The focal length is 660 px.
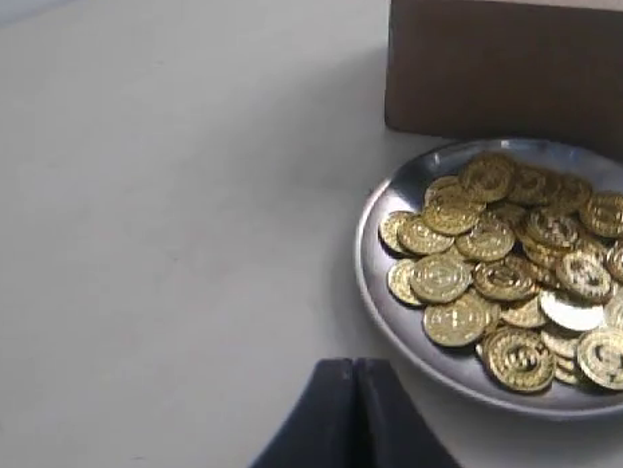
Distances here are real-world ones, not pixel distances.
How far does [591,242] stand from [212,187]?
23.9 centimetres

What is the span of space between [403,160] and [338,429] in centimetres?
36.9

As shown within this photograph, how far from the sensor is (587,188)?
40.4cm

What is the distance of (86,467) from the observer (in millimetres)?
311

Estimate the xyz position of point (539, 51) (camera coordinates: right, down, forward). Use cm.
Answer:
(13.8, -11.0, 39.2)

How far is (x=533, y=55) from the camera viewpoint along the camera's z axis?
1.295 ft

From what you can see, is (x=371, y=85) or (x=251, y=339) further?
(x=371, y=85)

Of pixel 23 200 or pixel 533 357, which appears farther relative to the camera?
pixel 23 200

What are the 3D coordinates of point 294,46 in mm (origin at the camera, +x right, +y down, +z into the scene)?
(-14, -156, 550)

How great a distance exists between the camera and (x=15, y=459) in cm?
31.7

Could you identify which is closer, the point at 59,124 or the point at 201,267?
the point at 201,267

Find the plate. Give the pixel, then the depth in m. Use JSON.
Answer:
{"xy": [383, 291], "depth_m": 0.360}

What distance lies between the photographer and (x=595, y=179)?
40.8 centimetres

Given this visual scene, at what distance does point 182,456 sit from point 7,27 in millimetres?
445

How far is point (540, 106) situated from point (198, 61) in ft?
0.90

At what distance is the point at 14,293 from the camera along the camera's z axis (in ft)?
1.26

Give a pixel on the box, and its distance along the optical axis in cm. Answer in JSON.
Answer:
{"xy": [551, 52], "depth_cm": 39.1}

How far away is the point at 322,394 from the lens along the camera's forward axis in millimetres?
99

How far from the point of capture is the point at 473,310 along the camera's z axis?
34.7 cm
